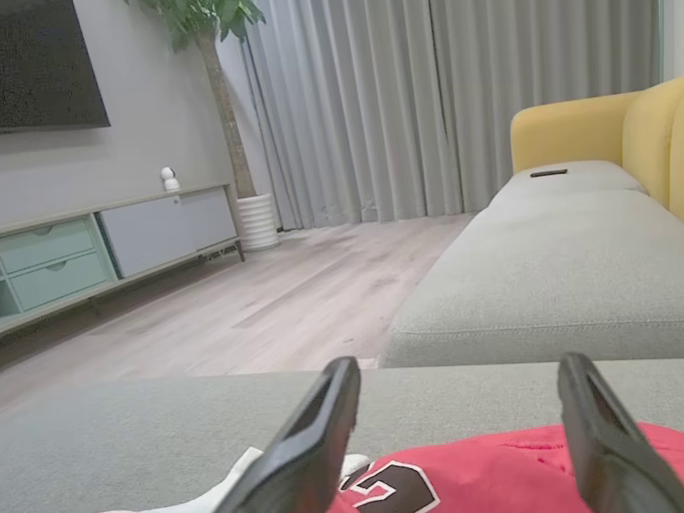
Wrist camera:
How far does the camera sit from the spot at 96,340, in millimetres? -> about 2239 millimetres
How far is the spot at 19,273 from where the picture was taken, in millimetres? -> about 2171 millimetres
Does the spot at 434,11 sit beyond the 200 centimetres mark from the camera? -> yes
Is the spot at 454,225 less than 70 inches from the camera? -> no
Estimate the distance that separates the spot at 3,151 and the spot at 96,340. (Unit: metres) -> about 0.965 metres
